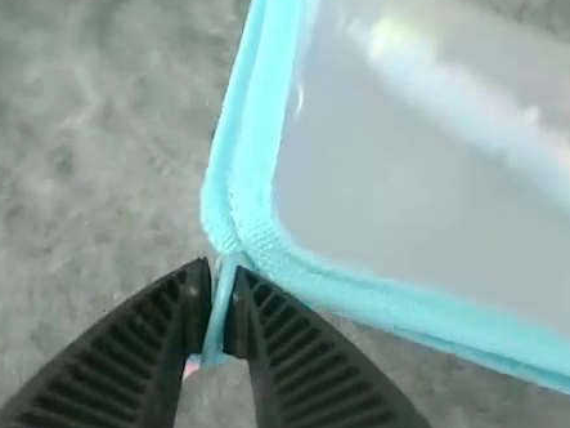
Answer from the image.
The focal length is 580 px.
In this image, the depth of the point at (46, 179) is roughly 212 millimetres.
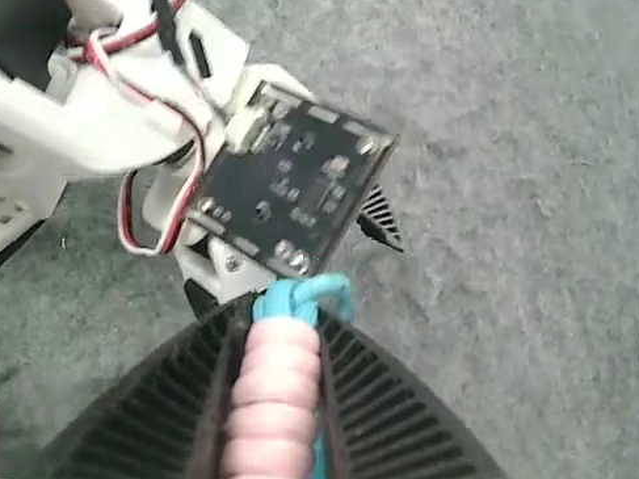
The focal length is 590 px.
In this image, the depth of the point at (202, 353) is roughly 111 millimetres.
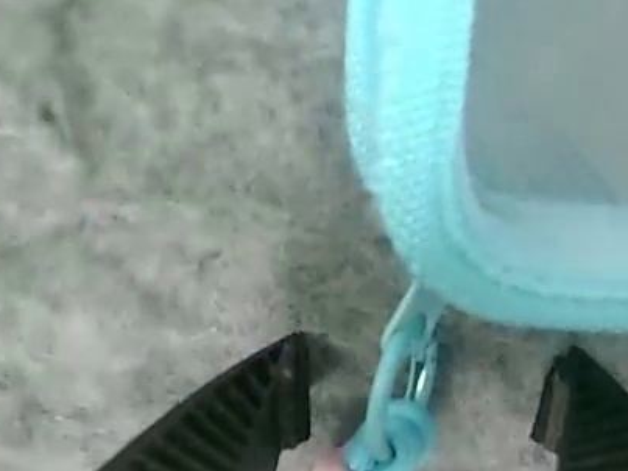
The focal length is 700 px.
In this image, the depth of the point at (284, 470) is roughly 132 millimetres.
